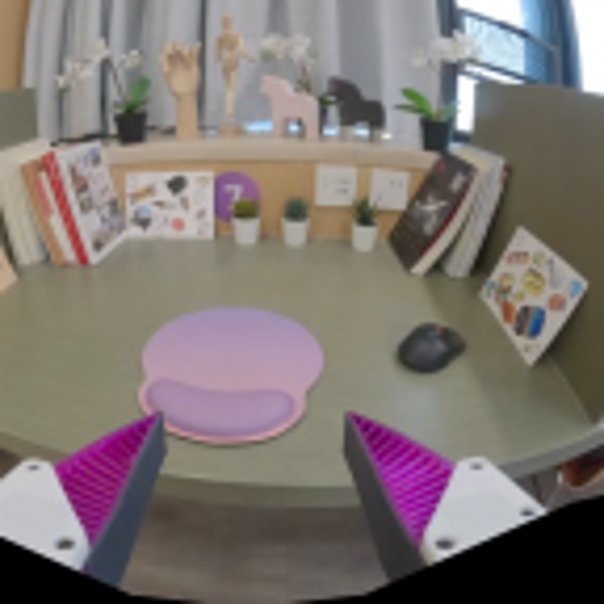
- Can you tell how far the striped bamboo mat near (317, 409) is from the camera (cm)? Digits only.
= not in view
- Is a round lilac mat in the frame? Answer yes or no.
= yes
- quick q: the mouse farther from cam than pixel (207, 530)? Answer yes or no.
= no
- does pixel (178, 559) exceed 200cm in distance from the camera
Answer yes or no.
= no
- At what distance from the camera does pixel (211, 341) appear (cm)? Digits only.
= 47.8
